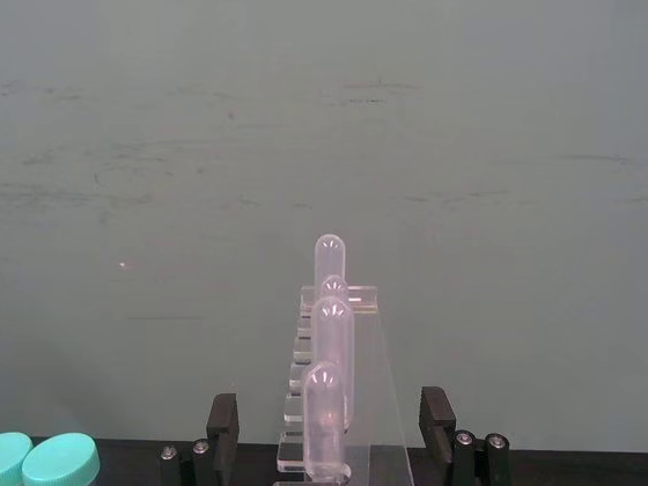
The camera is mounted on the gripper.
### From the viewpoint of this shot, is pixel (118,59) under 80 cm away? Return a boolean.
True

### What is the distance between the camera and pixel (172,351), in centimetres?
Roughly 68.8 cm from the viewpoint.

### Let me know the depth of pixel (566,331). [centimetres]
About 65.3 cm from the camera.

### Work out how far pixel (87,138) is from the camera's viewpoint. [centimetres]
I'd estimate 57.7 cm.

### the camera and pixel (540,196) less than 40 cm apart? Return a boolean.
False

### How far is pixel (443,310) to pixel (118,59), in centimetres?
roughly 53.5 cm

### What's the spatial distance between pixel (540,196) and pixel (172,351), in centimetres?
Close to 56.4 cm.

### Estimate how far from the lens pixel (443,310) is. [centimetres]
I'd estimate 64.9 cm.

